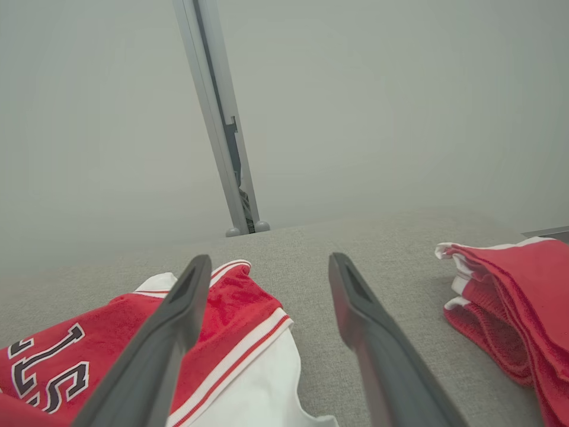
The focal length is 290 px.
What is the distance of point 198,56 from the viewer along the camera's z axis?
0.586 m

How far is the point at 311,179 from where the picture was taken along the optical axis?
718 millimetres

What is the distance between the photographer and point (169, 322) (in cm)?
7.1

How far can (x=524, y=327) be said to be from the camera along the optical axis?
0.574 feet

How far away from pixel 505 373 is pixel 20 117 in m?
0.862

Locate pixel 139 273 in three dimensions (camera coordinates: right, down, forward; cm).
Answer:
(-19.5, 8.0, 37.7)

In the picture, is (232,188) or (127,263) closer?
(127,263)

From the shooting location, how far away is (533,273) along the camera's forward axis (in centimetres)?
21.7

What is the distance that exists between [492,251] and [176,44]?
24.07 inches

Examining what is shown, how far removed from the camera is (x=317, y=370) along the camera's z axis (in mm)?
216

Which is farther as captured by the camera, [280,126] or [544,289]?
[280,126]

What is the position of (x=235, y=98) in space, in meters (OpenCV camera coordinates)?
(-0.104, -0.241, 0.628)

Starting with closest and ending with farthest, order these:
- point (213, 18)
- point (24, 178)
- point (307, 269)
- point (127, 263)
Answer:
point (307, 269), point (127, 263), point (213, 18), point (24, 178)

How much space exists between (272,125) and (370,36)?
9.88 inches

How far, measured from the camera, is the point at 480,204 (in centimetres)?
77.6

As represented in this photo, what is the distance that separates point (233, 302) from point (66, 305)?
25.9cm

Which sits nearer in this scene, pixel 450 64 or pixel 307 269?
pixel 307 269

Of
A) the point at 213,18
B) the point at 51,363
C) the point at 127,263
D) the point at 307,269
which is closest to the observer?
the point at 51,363

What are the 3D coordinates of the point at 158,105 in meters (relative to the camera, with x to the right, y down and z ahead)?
(-0.263, -0.223, 0.610)

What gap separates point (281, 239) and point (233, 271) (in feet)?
0.682

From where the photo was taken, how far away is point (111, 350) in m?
0.200

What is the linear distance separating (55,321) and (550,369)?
1.410 ft

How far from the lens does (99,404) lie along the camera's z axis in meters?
0.050
